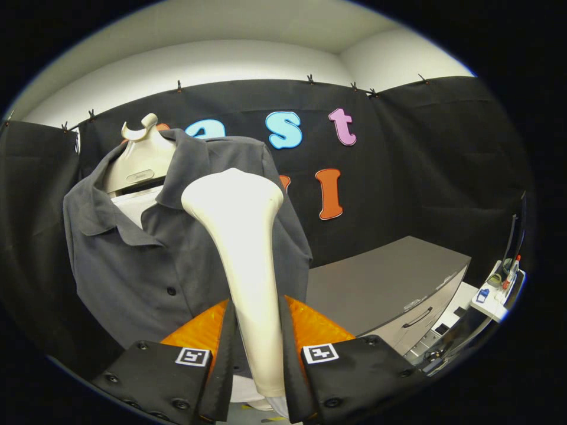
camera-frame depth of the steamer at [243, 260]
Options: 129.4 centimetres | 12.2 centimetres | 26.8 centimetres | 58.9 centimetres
12.2 centimetres
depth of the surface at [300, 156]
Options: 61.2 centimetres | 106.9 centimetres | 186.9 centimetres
106.9 centimetres
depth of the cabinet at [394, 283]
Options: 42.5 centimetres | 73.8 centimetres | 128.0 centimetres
42.5 centimetres
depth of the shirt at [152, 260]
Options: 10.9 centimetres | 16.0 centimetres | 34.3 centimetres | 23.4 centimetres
23.4 centimetres
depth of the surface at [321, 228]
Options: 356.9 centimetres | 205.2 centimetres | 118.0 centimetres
118.0 centimetres
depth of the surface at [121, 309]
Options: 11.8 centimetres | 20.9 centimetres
20.9 centimetres
